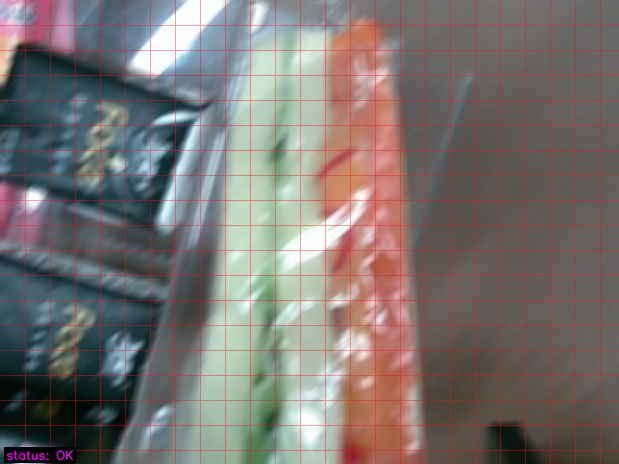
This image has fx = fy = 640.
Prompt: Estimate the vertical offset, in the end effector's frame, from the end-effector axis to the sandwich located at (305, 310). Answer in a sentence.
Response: From the hand camera's perspective, the sandwich located at (305, 310) is offset from the gripper centerline by 3.1 cm up.

